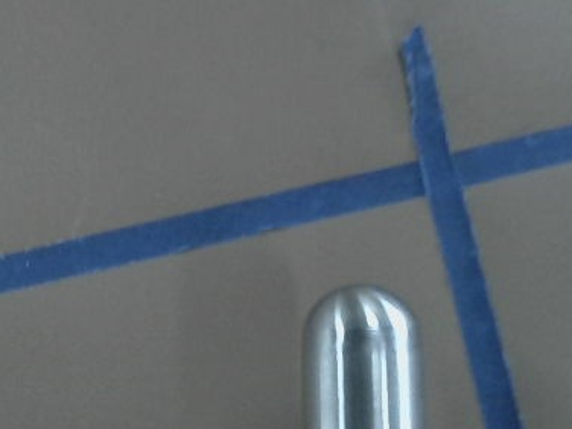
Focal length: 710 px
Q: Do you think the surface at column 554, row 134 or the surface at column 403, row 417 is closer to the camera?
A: The surface at column 403, row 417
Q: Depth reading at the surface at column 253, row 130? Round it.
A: About 19 centimeters
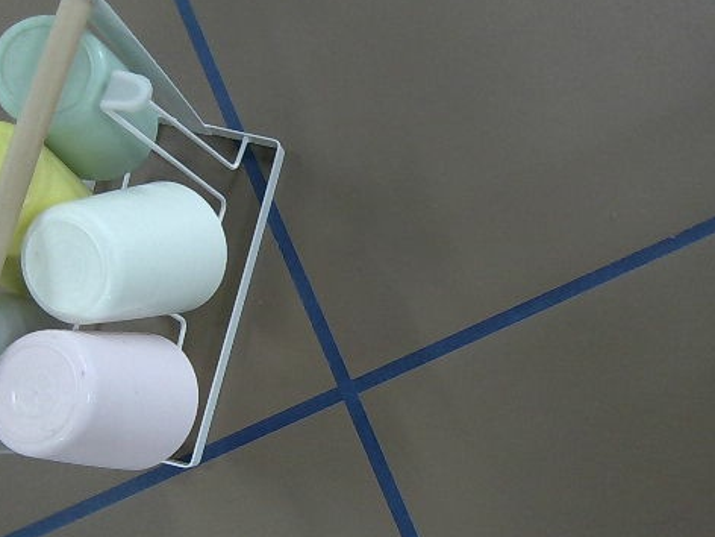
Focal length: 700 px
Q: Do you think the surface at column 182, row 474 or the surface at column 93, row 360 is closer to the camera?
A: The surface at column 93, row 360
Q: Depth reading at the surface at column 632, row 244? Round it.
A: About 46 centimeters
